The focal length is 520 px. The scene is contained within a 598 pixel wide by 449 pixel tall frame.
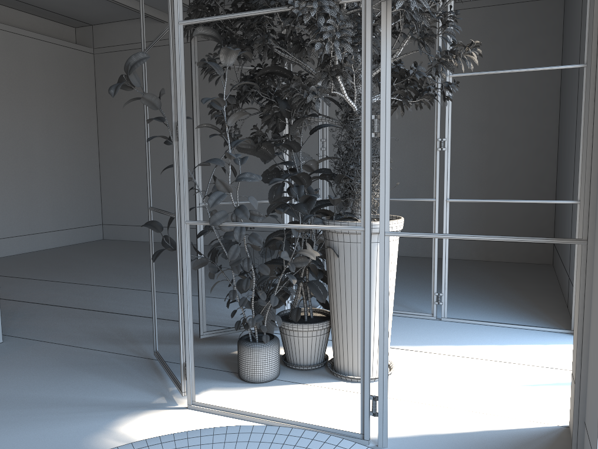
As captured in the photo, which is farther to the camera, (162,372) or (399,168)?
(399,168)

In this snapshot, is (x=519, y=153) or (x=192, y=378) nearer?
(x=192, y=378)

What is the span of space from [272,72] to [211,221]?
1.45m

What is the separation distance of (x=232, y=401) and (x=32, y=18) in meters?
9.29

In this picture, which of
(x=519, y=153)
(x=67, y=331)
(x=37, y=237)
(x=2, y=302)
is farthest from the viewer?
(x=37, y=237)

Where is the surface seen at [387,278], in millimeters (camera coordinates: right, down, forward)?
(444, 271, 2600)

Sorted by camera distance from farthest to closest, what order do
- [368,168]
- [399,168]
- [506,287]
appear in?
[399,168], [506,287], [368,168]

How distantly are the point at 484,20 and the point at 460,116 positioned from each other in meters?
1.41

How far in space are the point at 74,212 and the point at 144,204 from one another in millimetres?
1319

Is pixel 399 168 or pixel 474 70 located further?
pixel 399 168

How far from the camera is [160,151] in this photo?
10.1 metres

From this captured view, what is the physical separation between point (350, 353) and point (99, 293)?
3.73 m

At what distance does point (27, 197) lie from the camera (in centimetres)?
919

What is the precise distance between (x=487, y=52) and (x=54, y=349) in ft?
22.5

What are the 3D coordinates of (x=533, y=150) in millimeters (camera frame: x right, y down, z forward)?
(3412, -1081, 7580)

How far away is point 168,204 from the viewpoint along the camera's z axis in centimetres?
1017

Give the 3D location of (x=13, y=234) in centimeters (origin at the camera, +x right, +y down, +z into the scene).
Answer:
(-491, 17, 894)

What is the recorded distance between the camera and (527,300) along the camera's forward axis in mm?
5612

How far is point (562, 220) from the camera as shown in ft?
20.7

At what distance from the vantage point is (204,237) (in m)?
9.92

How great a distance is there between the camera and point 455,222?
8.11 m

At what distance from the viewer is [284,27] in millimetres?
3264

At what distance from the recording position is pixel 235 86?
268cm
